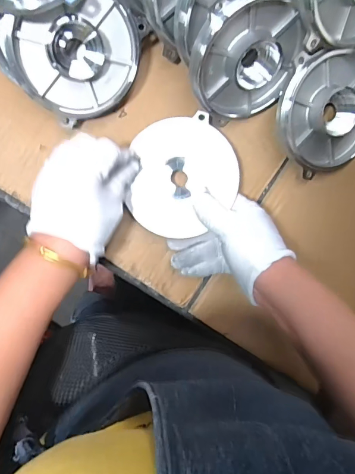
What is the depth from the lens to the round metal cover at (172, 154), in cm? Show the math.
Edges: (183, 116), (183, 239)
Actual size parallel to the image plane: about 11.8 cm
Size in pixels = 239 - 116 = 123 px
Focal length: about 380 px
Distance = focal length * actual size / size in pixels = 380 * 11.8 / 123 = 36.5 cm
